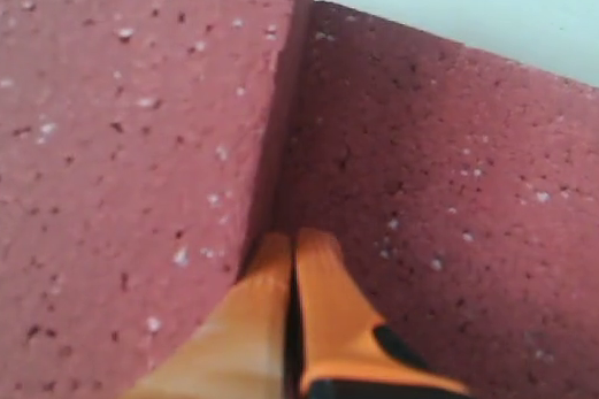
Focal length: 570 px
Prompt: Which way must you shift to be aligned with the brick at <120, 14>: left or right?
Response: Confirmed: left.

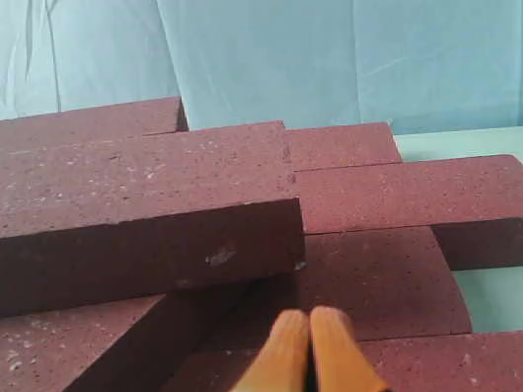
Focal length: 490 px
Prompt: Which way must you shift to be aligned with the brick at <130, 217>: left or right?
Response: Confirmed: left.

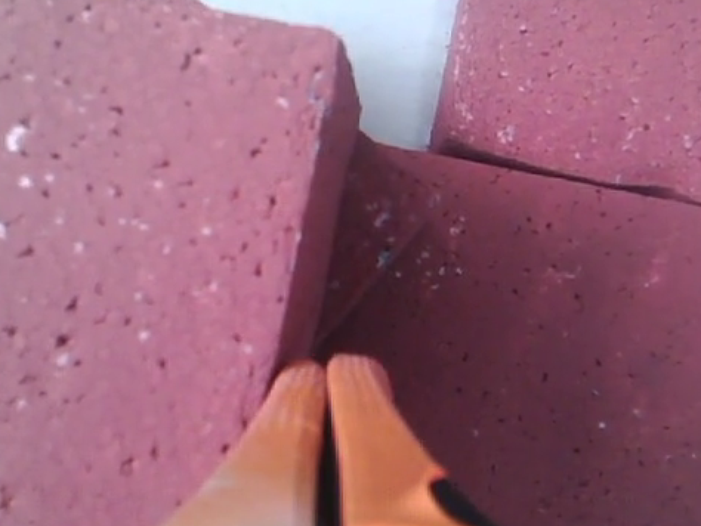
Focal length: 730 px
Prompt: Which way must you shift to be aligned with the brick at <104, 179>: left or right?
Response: Confirmed: left.

